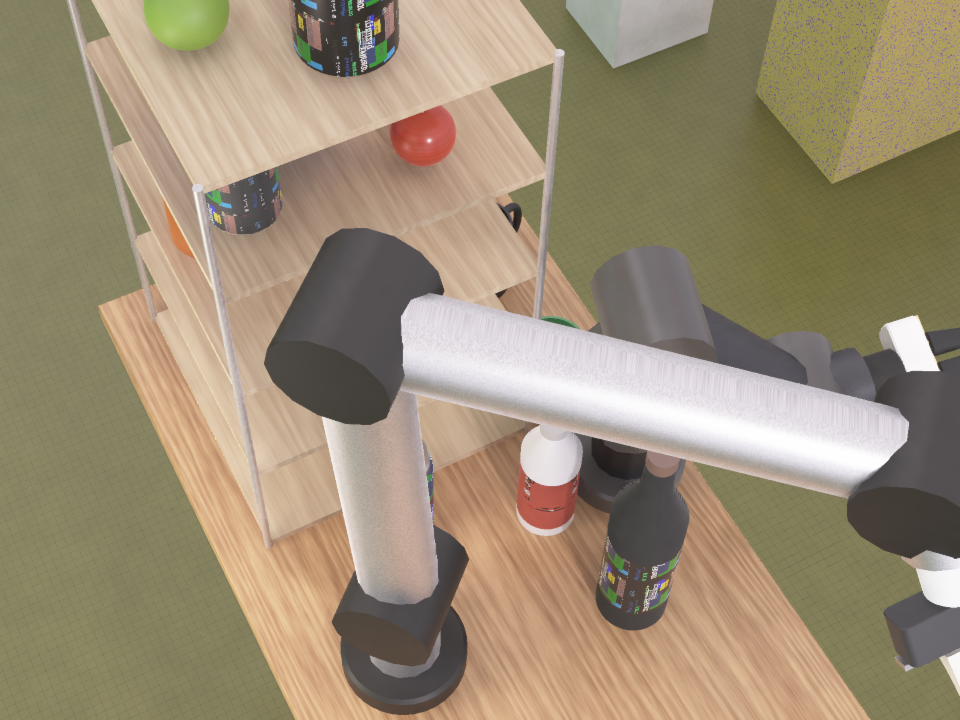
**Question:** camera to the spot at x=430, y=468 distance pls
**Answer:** 1.6 m.

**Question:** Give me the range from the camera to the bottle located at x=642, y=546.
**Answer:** 1.5 m.

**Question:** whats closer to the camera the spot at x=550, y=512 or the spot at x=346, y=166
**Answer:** The spot at x=346, y=166.

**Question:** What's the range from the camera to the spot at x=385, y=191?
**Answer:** 1.4 m.

